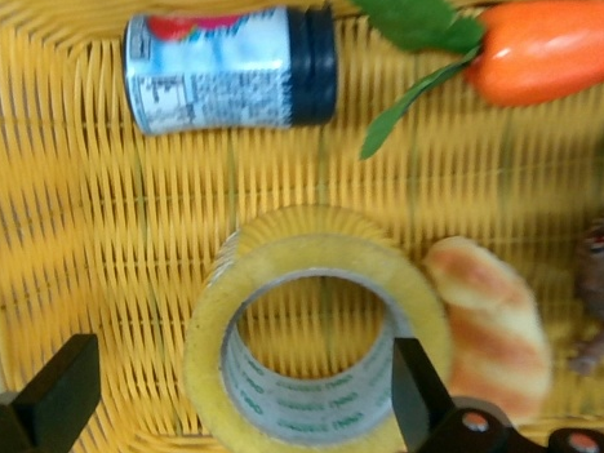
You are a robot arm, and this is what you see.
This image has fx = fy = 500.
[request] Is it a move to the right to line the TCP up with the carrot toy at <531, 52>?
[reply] Yes.
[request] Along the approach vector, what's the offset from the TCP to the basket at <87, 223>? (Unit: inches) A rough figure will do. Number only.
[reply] 3
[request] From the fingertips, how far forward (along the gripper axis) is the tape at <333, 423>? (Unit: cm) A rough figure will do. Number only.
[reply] 5
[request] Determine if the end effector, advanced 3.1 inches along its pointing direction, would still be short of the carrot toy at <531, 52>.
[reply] No.
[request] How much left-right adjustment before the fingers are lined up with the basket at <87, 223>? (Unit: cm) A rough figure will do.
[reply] left: 8
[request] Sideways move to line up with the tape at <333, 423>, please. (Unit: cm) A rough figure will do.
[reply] right: 3
